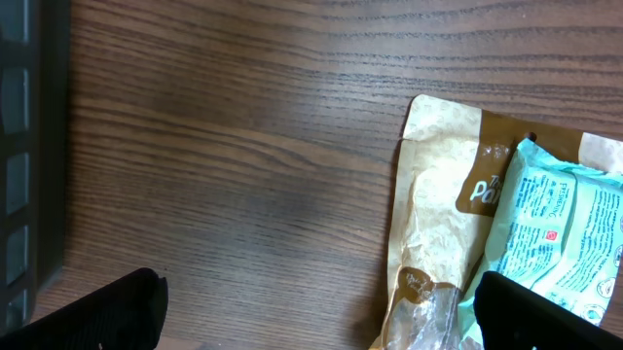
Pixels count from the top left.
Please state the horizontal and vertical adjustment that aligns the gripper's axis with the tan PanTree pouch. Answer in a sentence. The lateral and vertical move bringing the gripper in line with the tan PanTree pouch is 90 mm to the right and 8 mm up.
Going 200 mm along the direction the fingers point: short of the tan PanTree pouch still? no
